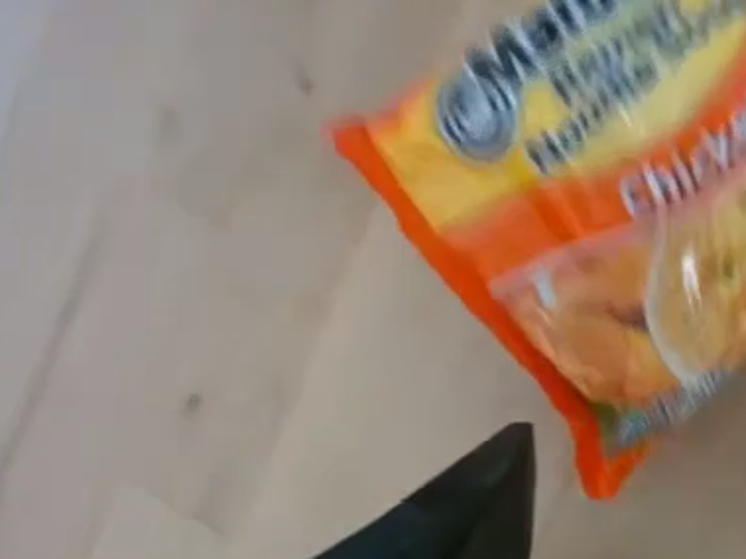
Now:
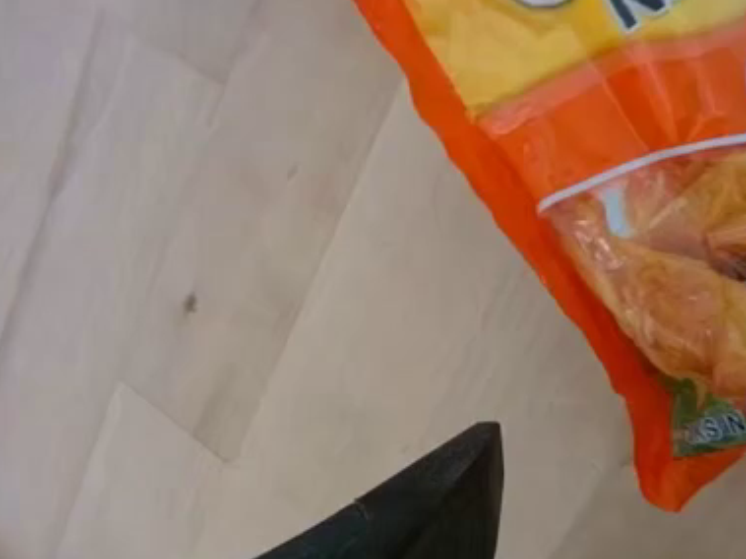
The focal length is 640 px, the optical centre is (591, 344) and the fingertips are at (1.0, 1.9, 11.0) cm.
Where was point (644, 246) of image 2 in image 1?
[567, 311]
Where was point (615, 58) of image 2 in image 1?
[535, 191]
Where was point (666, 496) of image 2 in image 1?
[602, 490]
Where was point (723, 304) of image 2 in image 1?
[624, 345]
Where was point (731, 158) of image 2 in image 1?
[617, 248]
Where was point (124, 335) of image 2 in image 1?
[130, 436]
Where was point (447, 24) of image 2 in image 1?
[417, 176]
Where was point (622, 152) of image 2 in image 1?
[545, 249]
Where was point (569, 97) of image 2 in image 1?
[506, 217]
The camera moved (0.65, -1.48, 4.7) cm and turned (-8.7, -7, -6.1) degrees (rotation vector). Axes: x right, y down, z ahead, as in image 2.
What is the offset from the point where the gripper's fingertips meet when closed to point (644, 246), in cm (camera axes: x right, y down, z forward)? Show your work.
Match in image 1: (567, 311)
Lens distortion: small
Without the rotation = (567, 311) rotated by (8.7, 7, 6.1) degrees = (655, 214)
Shift in y = 214 − 246 = -32 px
Pixels from centre = 214 − 344 = -130 px
Depth = (focal length × move down − pixels from centre × move ahead) / shift = (640 × (-1.48) − (-130) × 4.7) / (-32) = (-947.2 − (-611)) / (-32) = -336.2 / (-32) = 10.5 cm
Right of the camera = (x − centre x) × depth / focal length = (644 − 591) × 10.5 / 640 = 0.9 cm
Down from the camera = (y − centre y) × depth / focal length = (246 − 344) × 10.5 / 640 = -1.6 cm
Offset = (right, down, depth) − fingertips = (0.9, -1.6, 10.5) − (1.0, 1.9, 11.0) = (-0.1, -3.5, -0.5) cm
Would closing now pinch that exact spot? no
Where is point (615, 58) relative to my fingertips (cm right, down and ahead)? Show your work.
Match in image 1: (535, 191)
Lens distortion: small, but the point shifts too little to triangulate reliably
Estimated depth ≈ 10.2 cm
Right of the camera = (x − centre x) × depth / focal length = (615 − 591) × 10.2 / 640 = 0.4 cm
Down from the camera = (y − centre y) × depth / focal length = (58 − 344) × 10.2 / 640 = -4.6 cm
Offset = (right, down, depth) − fingertips = (0.4, -4.6, 10.2) − (1.0, 1.9, 11.0) = (-0.6, -6.5, -0.8) cm
Would closing now pinch that exact spot? no
